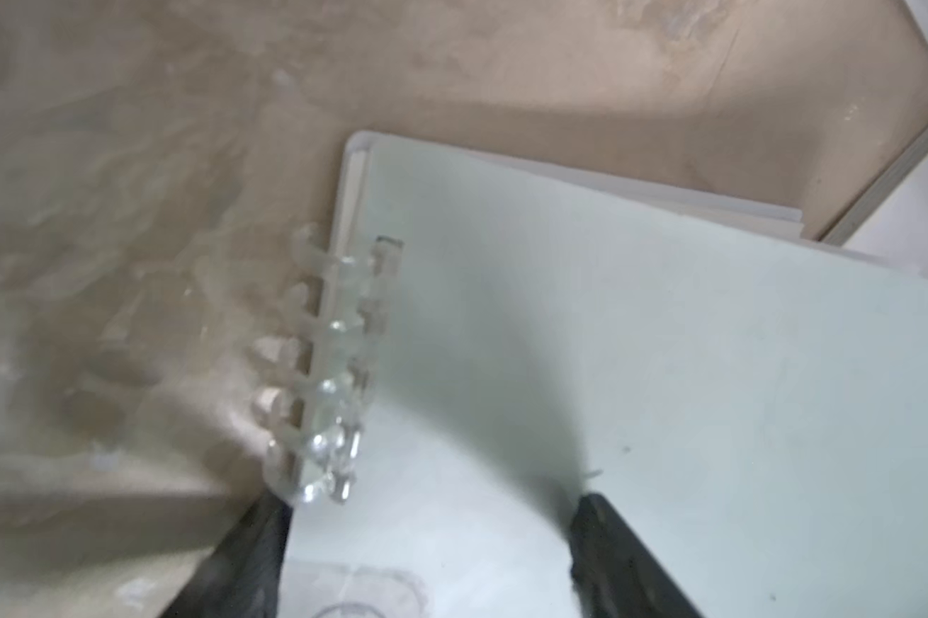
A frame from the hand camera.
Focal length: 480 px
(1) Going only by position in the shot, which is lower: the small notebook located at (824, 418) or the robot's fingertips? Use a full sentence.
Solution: The robot's fingertips are lower in the shot.
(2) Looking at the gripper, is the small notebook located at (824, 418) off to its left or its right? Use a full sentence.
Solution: For alignment with the small notebook located at (824, 418), the direction of travel is right.
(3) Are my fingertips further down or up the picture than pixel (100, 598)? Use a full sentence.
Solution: In the picture, the fingertips appear further up.
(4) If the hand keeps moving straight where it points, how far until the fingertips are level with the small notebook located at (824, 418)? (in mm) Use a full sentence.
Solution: The along-axis distance from the fingertips to the small notebook located at (824, 418) works out to 23 millimetres.
